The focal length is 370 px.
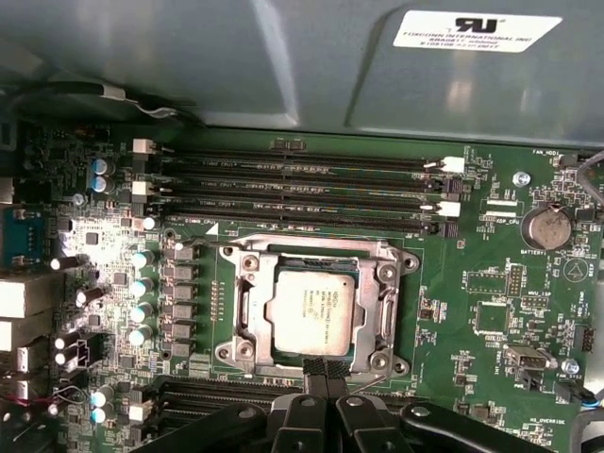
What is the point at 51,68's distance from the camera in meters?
0.130

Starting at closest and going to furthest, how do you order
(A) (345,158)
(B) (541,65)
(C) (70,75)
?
(B) (541,65) → (C) (70,75) → (A) (345,158)

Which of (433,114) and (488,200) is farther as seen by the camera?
(488,200)

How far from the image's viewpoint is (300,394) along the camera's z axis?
0.114 meters

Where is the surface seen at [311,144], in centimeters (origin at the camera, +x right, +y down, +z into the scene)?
(0.5, -4.4, 19.0)

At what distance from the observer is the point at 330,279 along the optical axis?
0.187 meters

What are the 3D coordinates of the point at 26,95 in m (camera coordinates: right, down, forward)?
(-0.107, -0.053, 0.143)

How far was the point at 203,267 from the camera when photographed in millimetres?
198

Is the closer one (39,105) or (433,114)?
(433,114)

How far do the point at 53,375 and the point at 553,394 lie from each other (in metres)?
0.270

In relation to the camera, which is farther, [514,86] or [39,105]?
[39,105]

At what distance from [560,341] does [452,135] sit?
0.121 metres

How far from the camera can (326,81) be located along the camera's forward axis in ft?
0.384

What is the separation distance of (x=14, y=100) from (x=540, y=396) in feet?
0.920

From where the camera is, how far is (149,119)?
189 millimetres

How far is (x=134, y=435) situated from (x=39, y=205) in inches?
5.15

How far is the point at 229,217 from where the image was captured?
195 mm

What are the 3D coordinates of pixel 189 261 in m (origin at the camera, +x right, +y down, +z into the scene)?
(-0.059, 0.016, 0.196)

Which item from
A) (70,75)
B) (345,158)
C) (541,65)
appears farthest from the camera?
(345,158)

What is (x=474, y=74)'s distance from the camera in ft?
0.337

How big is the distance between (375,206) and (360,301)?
49mm

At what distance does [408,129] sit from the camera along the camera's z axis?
179mm

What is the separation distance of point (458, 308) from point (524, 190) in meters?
0.069
